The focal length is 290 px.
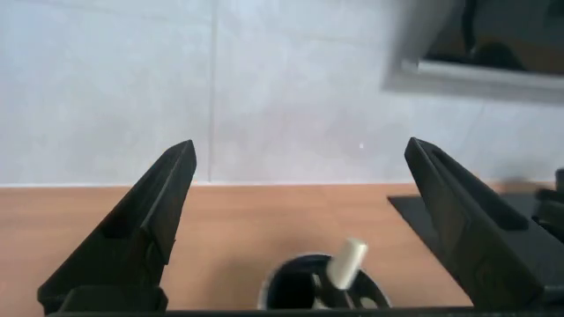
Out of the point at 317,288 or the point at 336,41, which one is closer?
the point at 317,288

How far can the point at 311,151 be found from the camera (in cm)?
85.1

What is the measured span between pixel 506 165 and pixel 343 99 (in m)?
0.610

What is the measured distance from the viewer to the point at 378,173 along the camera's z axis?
98.1 cm

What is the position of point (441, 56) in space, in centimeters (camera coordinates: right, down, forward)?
(40.4, -26.8, 71.8)

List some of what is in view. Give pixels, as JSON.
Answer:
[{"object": "holder", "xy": [282, 283]}, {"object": "utensil handle", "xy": [346, 261]}]

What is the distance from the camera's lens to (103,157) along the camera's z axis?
70.2 centimetres

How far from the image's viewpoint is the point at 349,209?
32.41 inches

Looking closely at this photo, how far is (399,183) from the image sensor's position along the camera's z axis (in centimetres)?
101.7

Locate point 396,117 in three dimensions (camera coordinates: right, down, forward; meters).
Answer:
(0.343, -0.135, 0.861)

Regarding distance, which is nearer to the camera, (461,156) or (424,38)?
(424,38)

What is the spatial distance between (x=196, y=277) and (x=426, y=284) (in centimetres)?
50.2

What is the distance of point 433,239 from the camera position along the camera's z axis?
770mm

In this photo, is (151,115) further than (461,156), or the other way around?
(461,156)

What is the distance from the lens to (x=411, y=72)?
775 mm

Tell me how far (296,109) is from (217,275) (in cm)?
44.7

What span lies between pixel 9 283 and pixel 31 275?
27mm

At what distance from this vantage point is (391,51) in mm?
735
